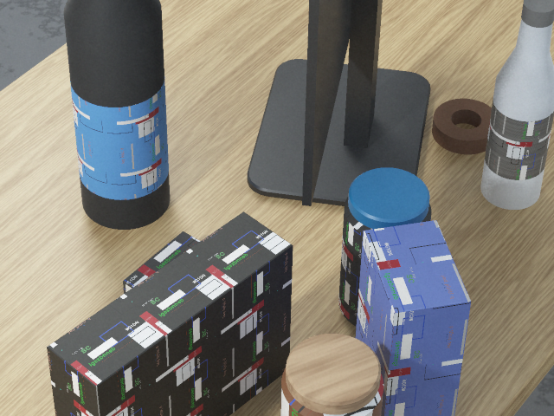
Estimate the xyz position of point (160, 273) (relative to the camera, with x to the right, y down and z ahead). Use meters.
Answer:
(-0.095, 0.053, 1.263)

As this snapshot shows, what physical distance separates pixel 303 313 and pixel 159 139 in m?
0.214

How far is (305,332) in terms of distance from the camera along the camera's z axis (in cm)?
143.1

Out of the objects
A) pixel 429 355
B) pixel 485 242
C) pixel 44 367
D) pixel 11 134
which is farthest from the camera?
pixel 11 134

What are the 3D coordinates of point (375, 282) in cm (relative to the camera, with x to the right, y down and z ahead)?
(8.1, 6.2, 128.8)

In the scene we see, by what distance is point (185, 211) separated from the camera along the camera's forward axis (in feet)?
5.074

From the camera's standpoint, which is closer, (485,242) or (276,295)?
(276,295)

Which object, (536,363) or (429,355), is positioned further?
(536,363)

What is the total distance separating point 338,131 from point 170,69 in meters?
0.214

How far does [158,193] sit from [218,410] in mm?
269

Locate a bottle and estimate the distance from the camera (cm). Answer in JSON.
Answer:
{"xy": [522, 114], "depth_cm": 147.2}

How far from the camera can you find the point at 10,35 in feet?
9.765

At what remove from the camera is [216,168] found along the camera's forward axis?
5.231ft

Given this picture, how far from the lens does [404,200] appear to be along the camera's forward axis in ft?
4.428

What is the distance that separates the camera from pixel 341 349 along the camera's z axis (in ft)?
4.083

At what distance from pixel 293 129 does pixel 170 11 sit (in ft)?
0.853

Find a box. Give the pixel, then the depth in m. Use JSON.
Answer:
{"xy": [184, 333], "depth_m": 1.232}

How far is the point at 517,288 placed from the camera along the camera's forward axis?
1.476 metres

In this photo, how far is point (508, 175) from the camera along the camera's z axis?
5.007 feet
